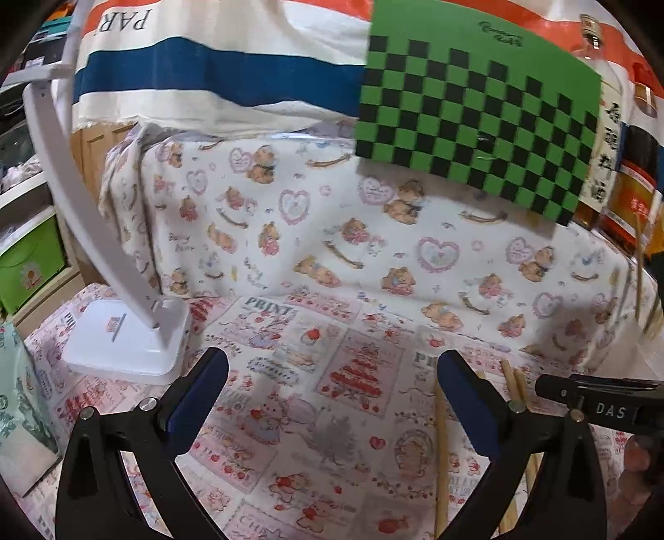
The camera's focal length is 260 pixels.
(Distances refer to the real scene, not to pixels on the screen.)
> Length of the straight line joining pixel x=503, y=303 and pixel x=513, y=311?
0.6in.
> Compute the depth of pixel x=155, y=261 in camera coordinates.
13.1in.
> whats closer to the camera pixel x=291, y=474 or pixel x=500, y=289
Pixel x=291, y=474.
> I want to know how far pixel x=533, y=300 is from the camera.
7.2in.
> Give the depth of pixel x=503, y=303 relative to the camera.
7.8in.
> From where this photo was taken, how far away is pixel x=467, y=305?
8.3in.
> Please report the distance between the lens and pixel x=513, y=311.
7.8in.
